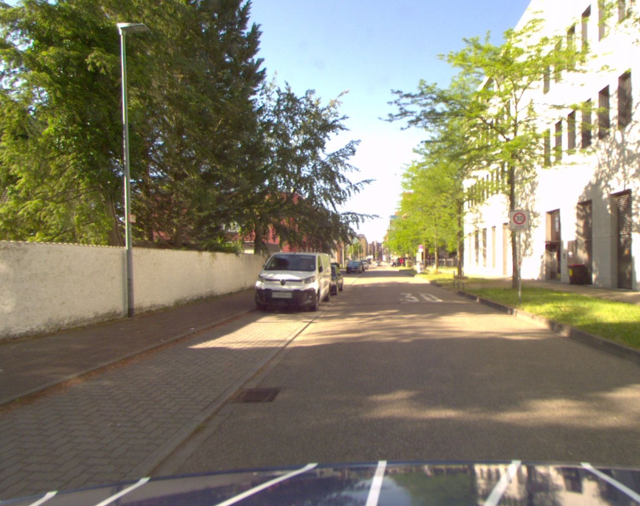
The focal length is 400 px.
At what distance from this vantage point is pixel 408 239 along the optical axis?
61712mm

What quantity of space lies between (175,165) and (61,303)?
746 cm

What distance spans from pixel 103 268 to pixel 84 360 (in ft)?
11.8

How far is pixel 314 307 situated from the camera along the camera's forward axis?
12103 millimetres

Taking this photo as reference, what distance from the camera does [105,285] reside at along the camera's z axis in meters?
10.0

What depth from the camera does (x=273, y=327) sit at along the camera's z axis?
10432 millimetres

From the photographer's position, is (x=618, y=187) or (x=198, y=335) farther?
(x=618, y=187)

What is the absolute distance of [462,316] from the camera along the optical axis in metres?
11.0

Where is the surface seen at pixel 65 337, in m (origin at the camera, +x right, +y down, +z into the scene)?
(-4.86, 1.68, 8.72)

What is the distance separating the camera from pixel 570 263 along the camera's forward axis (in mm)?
19216

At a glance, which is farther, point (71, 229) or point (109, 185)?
point (109, 185)

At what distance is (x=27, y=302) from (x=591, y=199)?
68.3ft

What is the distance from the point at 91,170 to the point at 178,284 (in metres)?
4.05

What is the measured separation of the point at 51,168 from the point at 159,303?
19.0 feet

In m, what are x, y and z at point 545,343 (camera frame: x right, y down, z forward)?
(4.53, 1.79, 7.21)

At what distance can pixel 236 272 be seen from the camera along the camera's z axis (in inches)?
721

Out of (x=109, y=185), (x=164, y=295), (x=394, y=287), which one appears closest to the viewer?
(x=164, y=295)

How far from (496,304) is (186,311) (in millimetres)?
9897

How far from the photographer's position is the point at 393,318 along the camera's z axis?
1084 centimetres

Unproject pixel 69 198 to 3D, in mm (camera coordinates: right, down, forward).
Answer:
(-7721, -1700, 14147)

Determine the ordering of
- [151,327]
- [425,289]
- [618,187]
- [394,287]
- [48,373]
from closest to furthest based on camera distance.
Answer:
1. [48,373]
2. [151,327]
3. [618,187]
4. [425,289]
5. [394,287]

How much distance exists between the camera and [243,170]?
15029 millimetres

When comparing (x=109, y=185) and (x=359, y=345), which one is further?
(x=109, y=185)
